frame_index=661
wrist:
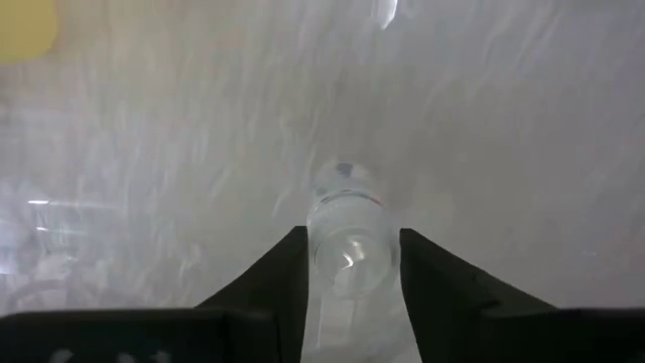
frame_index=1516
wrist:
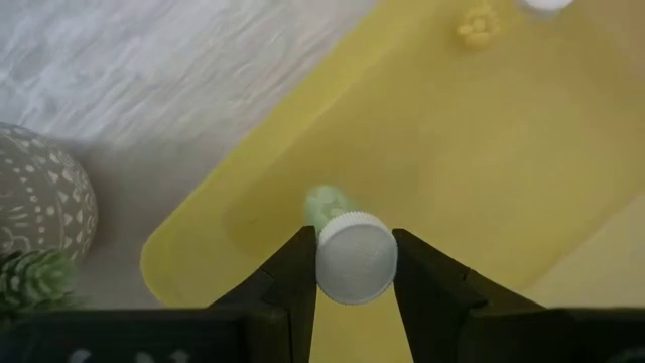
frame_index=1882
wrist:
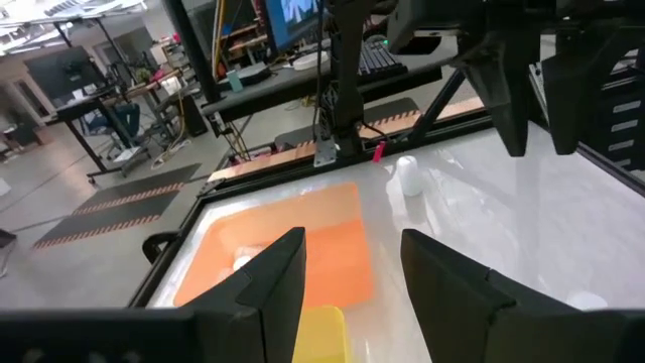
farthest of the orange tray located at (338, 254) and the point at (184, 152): point at (184, 152)
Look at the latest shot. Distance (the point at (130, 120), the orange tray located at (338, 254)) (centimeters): 448.7
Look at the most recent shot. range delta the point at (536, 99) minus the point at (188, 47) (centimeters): -34.7
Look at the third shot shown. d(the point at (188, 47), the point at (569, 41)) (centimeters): 95.7
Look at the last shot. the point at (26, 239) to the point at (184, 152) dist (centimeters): 171.0
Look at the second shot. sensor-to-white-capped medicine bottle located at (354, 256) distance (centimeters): 9.2
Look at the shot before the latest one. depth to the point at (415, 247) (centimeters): 8.8
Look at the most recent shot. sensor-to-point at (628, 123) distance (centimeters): 62.3
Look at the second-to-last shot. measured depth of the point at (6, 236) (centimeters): 12.6
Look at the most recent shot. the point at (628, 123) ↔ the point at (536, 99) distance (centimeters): 20.9
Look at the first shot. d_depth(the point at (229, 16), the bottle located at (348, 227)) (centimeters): 3.5
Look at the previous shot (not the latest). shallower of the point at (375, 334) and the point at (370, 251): point at (370, 251)
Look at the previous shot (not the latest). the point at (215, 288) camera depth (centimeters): 19.5
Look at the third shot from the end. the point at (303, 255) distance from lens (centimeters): 8.5
